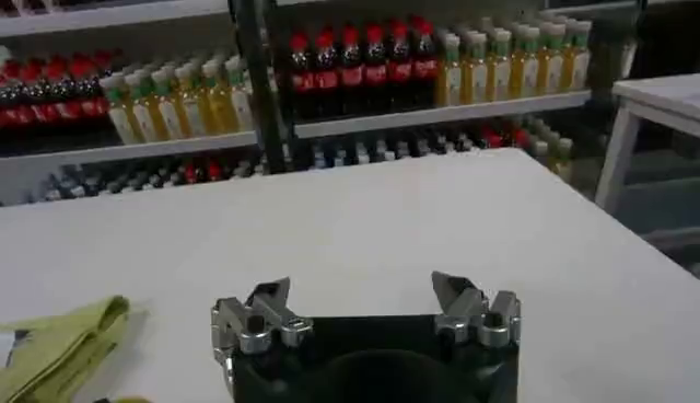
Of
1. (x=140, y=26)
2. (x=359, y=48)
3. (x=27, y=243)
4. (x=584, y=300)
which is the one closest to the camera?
(x=584, y=300)

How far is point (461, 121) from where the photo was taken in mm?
1276

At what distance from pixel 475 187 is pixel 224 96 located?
819 mm

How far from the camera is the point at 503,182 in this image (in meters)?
0.521

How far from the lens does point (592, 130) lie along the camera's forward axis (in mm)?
1123

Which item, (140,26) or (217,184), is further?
(140,26)

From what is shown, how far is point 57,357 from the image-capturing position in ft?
0.956

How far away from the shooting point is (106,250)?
465 mm

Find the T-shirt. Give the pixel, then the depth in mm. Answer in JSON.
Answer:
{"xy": [55, 346], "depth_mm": 305}

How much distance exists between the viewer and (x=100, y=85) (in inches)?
40.05

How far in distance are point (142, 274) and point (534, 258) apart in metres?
0.432

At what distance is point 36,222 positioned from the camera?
1.799ft

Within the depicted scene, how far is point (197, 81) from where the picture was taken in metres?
1.044

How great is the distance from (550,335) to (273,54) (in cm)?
87.9

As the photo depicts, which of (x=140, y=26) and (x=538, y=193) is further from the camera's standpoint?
(x=140, y=26)

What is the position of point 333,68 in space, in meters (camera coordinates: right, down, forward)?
(-0.061, -0.398, 1.027)

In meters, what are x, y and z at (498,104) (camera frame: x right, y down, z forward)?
(0.417, -0.302, 1.048)

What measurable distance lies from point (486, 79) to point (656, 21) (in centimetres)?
122.6
